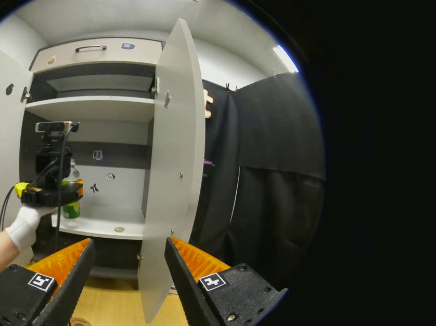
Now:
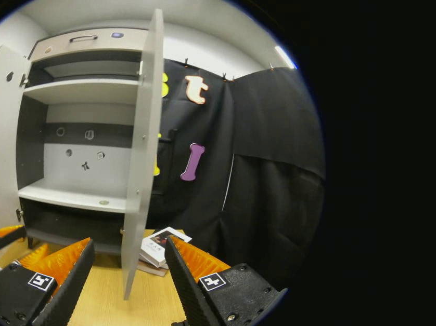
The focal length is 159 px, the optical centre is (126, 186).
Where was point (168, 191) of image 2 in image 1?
hidden
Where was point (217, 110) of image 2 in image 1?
[223, 122]
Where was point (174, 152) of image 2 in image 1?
hidden
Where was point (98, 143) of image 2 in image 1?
[106, 164]
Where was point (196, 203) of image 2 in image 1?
[205, 218]
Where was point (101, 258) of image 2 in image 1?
[116, 283]
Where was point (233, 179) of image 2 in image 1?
[240, 191]
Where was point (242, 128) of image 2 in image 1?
[246, 139]
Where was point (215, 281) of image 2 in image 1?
on the gripper
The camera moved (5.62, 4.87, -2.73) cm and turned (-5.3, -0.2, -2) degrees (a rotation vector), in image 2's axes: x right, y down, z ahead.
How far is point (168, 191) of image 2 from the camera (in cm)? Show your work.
In image 1: hidden, so can't triangulate
Estimated depth ≈ 106.9 cm
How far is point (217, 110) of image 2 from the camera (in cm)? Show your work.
In image 1: (223, 122)
Lens distortion: too large to triangulate
Estimated depth ≈ 89.8 cm
